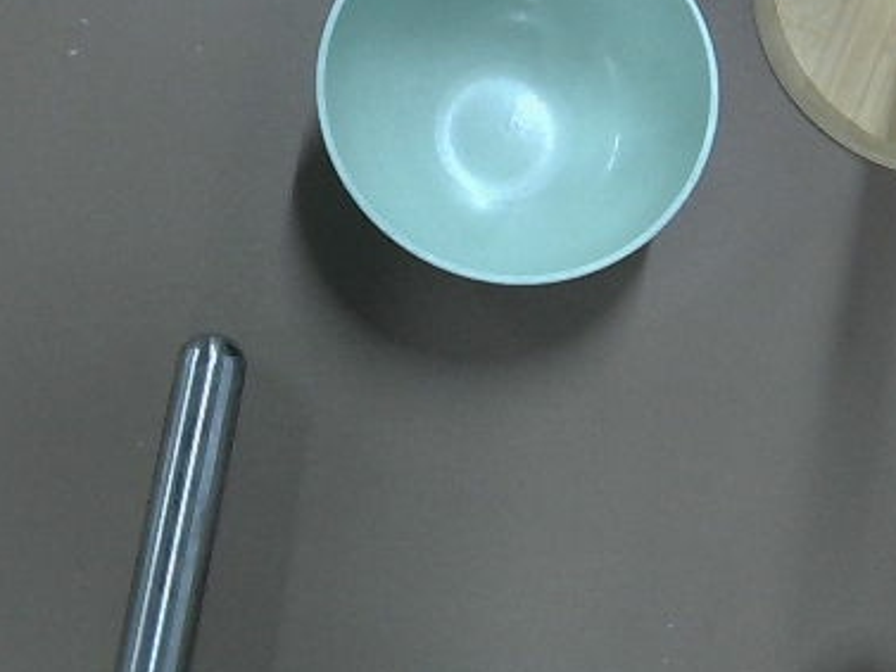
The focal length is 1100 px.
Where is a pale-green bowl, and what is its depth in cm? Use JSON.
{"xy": [521, 72], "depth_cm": 41.0}
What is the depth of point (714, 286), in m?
0.414
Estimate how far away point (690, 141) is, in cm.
37.0
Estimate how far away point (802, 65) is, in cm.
41.7
